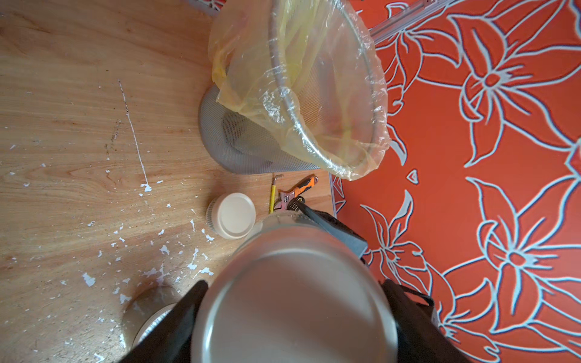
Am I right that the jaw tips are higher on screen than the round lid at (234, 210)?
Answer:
no
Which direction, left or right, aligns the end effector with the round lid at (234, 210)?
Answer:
left
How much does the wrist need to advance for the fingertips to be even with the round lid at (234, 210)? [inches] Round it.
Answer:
10 in
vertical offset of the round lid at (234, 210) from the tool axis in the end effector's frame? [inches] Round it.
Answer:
down by 5 in
